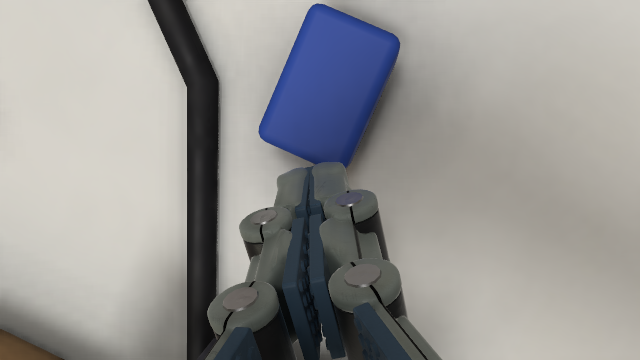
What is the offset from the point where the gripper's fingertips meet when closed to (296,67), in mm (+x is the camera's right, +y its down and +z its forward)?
(-8, -57, 29)

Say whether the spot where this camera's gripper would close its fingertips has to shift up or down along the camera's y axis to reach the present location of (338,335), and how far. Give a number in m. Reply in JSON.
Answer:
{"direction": "down", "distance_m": 0.025}

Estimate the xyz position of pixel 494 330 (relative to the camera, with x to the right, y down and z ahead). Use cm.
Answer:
(8.3, 7.1, 24.0)

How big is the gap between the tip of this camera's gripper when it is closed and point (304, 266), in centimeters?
4.6

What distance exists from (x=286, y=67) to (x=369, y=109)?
3.7 cm

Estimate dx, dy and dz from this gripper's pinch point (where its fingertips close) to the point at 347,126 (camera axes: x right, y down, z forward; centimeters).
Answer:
(1.2, -3.4, 2.8)

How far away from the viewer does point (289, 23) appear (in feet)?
0.79

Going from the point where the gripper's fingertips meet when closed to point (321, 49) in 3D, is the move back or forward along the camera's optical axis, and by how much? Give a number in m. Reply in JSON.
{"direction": "forward", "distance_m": 0.027}

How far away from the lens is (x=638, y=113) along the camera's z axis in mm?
226

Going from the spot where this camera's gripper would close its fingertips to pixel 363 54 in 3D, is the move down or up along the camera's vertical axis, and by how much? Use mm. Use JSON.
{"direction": "up", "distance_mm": 62}

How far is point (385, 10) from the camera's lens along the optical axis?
0.23 meters

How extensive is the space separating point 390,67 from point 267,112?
0.171 feet

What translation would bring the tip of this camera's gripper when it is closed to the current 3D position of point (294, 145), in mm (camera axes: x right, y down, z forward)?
(-9, -27, 31)

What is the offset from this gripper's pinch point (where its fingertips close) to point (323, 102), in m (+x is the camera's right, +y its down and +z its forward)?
(0.002, -0.043, 0.029)

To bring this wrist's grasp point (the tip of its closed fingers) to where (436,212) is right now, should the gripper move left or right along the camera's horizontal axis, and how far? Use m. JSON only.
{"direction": "right", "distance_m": 0.056}

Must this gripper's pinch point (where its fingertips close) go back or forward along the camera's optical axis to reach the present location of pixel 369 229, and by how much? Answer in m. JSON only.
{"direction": "back", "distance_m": 0.028}

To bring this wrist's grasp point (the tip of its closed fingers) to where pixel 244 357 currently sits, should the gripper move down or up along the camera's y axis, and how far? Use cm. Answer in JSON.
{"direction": "down", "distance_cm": 2.3}

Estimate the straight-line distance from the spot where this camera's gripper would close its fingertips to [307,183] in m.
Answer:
0.01

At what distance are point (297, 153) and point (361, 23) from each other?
57mm

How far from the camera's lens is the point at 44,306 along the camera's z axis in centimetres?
26.4
